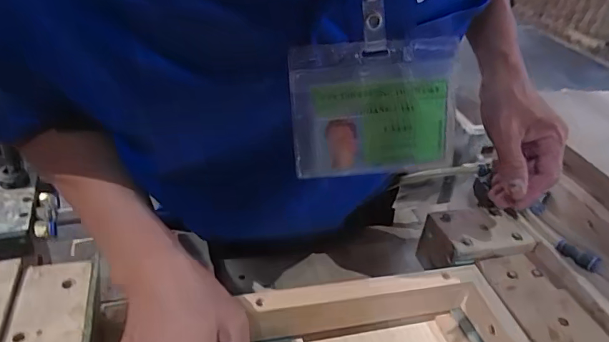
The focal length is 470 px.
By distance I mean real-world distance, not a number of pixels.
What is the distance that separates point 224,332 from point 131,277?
89mm

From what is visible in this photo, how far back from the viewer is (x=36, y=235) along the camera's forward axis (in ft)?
1.40

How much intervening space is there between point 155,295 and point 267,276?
183 mm

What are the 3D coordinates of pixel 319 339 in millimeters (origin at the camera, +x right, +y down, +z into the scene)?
(14, 166, 459)

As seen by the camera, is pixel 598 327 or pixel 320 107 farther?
pixel 598 327

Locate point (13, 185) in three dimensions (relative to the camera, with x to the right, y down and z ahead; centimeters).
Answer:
(-28.9, 1.4, 46.3)

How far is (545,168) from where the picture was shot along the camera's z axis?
0.48 metres

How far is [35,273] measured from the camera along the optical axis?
422mm

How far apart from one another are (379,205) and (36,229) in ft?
1.35

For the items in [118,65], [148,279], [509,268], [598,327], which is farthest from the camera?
[509,268]

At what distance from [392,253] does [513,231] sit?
0.463 feet

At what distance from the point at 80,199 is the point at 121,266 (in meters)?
0.07

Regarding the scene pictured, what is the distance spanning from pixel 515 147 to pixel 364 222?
23.7 centimetres

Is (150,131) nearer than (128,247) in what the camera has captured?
Yes

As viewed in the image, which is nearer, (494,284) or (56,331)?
(56,331)

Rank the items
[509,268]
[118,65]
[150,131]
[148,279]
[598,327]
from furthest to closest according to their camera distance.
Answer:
[509,268] > [598,327] > [148,279] > [150,131] > [118,65]

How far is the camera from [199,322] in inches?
13.73

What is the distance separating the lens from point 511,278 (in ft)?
1.57

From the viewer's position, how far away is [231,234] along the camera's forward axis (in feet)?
1.55

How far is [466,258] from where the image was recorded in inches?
19.25

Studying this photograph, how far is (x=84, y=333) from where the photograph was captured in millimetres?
376

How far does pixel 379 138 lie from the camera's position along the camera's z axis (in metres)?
0.30

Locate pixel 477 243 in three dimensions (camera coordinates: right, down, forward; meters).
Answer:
(0.186, 0.078, 0.503)
